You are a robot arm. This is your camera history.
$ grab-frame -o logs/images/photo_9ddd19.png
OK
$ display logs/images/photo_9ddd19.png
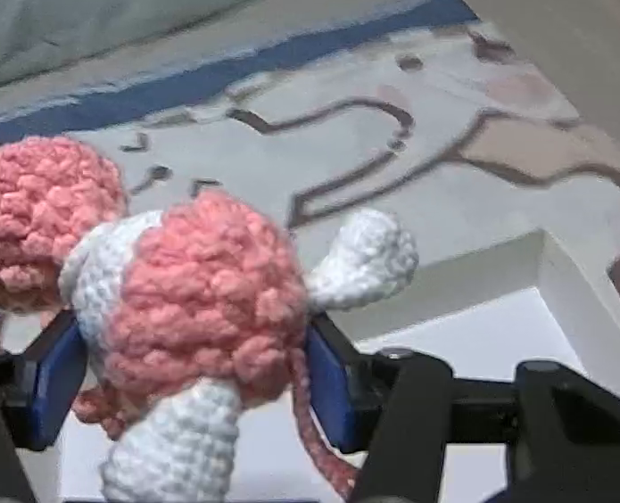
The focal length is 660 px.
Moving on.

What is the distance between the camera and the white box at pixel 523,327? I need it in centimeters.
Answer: The white box at pixel 523,327 has a depth from the camera of 38.8cm.
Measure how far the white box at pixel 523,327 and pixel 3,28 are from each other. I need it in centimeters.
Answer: Taking depth into account, the white box at pixel 523,327 and pixel 3,28 are 62.0cm apart.
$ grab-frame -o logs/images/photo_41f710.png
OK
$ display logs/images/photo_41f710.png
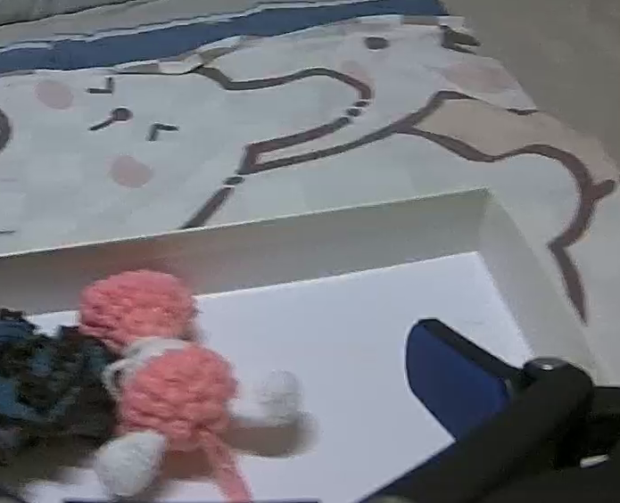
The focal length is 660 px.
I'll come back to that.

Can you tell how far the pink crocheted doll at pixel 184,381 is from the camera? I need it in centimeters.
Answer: The range from the camera to the pink crocheted doll at pixel 184,381 is 28.8cm.
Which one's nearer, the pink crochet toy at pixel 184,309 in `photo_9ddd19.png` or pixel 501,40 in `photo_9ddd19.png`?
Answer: In the comparison between the pink crochet toy at pixel 184,309 in `photo_9ddd19.png` and pixel 501,40 in `photo_9ddd19.png`, the closer to the camera is the pink crochet toy at pixel 184,309 in `photo_9ddd19.png`.
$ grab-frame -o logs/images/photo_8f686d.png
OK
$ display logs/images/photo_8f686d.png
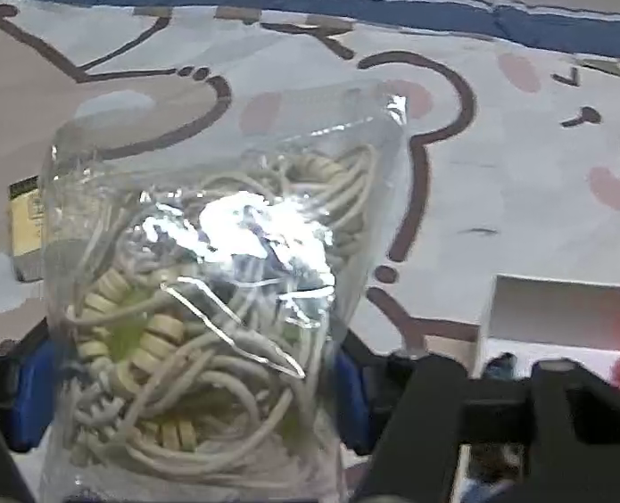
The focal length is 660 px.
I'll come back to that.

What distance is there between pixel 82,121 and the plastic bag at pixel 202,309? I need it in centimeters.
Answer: The estimated distance from the plastic bag at pixel 202,309 to pixel 82,121 is 39.2cm.
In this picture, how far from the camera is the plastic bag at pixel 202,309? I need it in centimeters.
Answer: Along the camera's viewing axis, the plastic bag at pixel 202,309 is 12.6cm out.
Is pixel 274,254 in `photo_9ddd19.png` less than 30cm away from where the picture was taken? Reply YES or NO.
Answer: YES
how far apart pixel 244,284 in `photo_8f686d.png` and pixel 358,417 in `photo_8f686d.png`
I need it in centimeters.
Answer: The actual distance between pixel 244,284 in `photo_8f686d.png` and pixel 358,417 in `photo_8f686d.png` is close to 3.7cm.
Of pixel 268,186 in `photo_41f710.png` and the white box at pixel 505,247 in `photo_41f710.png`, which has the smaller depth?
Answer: Looking at pixel 268,186 in `photo_41f710.png` and the white box at pixel 505,247 in `photo_41f710.png`, what sits nearer the lens is the white box at pixel 505,247 in `photo_41f710.png`.
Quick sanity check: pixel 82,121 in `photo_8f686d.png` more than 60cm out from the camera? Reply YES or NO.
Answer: NO
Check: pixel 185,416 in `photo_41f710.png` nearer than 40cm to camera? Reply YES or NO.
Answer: YES
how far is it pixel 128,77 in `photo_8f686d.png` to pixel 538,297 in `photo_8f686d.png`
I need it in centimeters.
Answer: A straight line from pixel 128,77 in `photo_8f686d.png` to pixel 538,297 in `photo_8f686d.png` would be 36.2cm long.
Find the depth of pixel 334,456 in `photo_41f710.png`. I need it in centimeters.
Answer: The distance from the camera to pixel 334,456 in `photo_41f710.png` is 31.7cm.
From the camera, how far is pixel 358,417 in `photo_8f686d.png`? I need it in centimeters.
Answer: Pixel 358,417 in `photo_8f686d.png` sits 10.6cm from the camera.
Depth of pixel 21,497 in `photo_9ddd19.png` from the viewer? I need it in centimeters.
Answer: The camera is separated from pixel 21,497 in `photo_9ddd19.png` by 5.8cm.
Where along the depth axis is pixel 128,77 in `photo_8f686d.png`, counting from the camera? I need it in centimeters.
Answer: Pixel 128,77 in `photo_8f686d.png` lies at roughly 50.9cm from the camera.
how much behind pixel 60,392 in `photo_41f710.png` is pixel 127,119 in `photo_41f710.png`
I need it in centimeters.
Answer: From the viewpoint, pixel 127,119 in `photo_41f710.png` is farther than pixel 60,392 in `photo_41f710.png` by approximately 23.6cm.
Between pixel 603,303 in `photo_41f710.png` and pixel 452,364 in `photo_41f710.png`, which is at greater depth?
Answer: Ranking pixel 603,303 in `photo_41f710.png` and pixel 452,364 in `photo_41f710.png` by depth, the farther comes out as pixel 603,303 in `photo_41f710.png`.
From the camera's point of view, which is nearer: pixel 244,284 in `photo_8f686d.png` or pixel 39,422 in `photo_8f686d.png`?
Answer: Of pixel 244,284 in `photo_8f686d.png` and pixel 39,422 in `photo_8f686d.png`, the one in front from the camera's view is pixel 39,422 in `photo_8f686d.png`.
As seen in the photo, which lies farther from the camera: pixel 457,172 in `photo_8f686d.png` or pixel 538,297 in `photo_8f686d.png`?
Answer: As for pixel 457,172 in `photo_8f686d.png` and pixel 538,297 in `photo_8f686d.png`, the farther away is pixel 457,172 in `photo_8f686d.png`.
